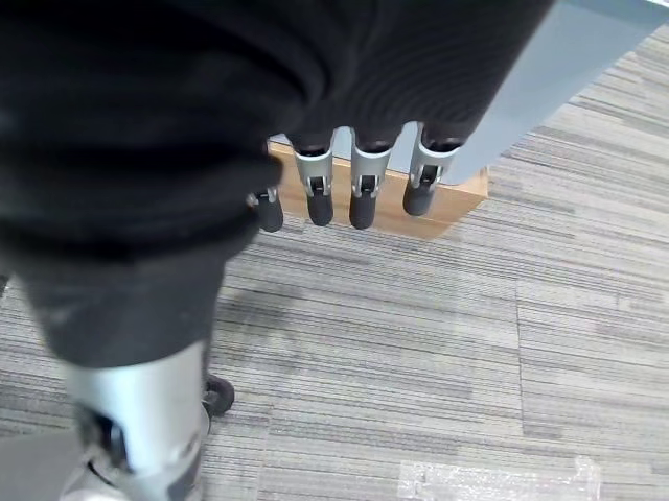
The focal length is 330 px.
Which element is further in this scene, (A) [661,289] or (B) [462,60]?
(A) [661,289]

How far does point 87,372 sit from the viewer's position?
0.352 ft

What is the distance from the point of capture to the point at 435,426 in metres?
0.551

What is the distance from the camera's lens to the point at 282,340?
1.818 ft

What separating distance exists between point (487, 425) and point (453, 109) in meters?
0.632

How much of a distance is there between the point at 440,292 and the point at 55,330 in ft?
2.130

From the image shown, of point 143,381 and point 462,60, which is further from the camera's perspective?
point 143,381

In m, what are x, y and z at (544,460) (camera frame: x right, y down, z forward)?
(0.391, 0.337, 0.560)

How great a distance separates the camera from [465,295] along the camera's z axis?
0.650 metres

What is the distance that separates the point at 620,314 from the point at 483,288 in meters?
0.318

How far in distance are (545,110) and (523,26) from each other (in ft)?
1.241

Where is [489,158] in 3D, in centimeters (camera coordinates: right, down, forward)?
(23.2, -14.5, 44.1)

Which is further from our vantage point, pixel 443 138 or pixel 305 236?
pixel 305 236

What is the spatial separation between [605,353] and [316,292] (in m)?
0.598

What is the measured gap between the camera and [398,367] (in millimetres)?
575

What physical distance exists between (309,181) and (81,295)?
0.139 meters

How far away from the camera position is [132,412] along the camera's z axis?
0.122 m

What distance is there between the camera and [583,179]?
0.805 meters

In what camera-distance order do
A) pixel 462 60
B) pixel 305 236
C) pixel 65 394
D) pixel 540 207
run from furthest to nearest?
1. pixel 540 207
2. pixel 305 236
3. pixel 65 394
4. pixel 462 60

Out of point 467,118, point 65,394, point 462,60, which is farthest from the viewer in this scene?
point 65,394

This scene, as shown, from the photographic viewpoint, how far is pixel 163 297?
0.225 feet

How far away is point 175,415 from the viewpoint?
0.435ft

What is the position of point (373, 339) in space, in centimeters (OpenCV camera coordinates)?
(10.1, 13.3, 58.5)
